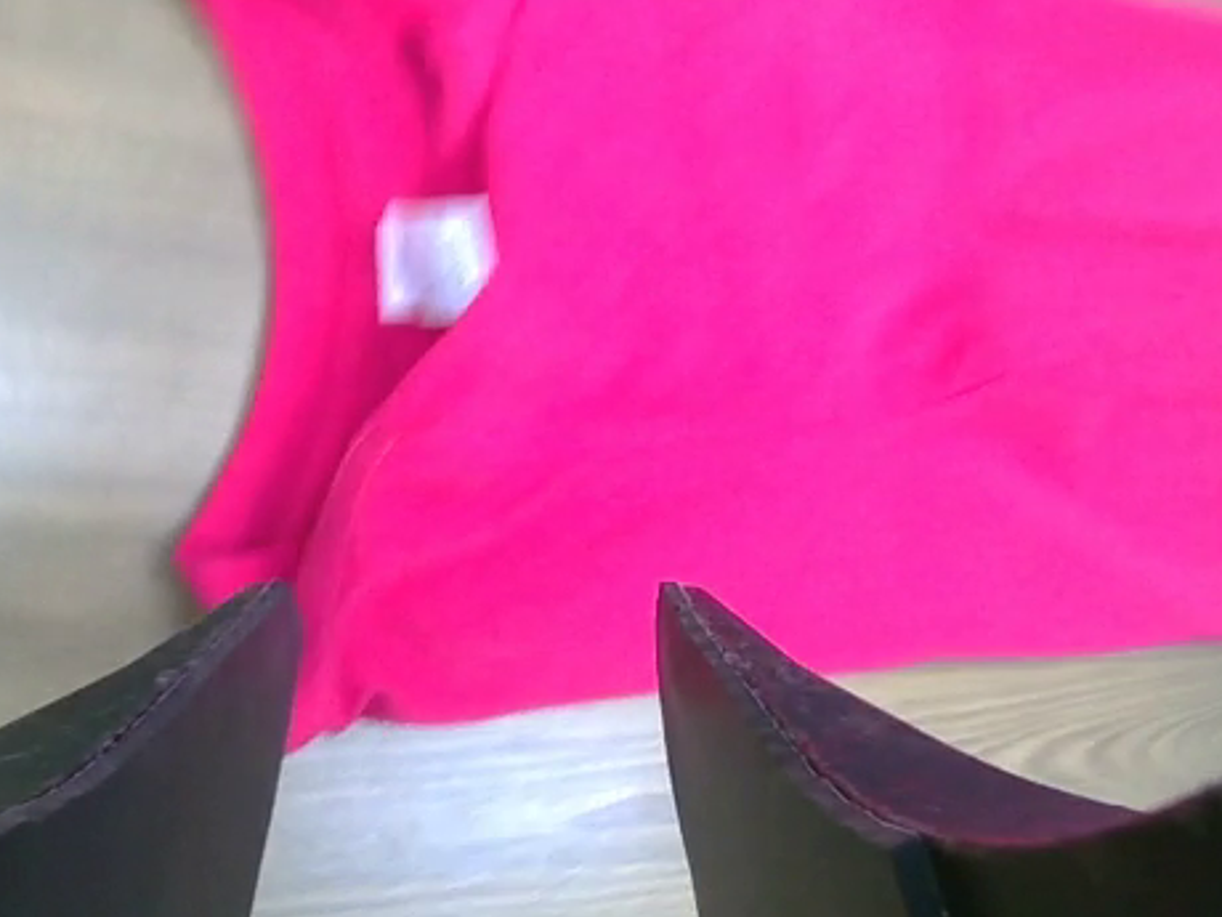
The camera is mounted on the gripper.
Sweeping sideways from the photo's centre, which direction gets you to the edge without ever passing the t-shirt at (856,291), left or right?
a: right b: left
Answer: b: left
If someone accidentally deleted half the image and the part of the t-shirt at (856,291) survived, which half went, right or left?
a: left b: right
Answer: a: left
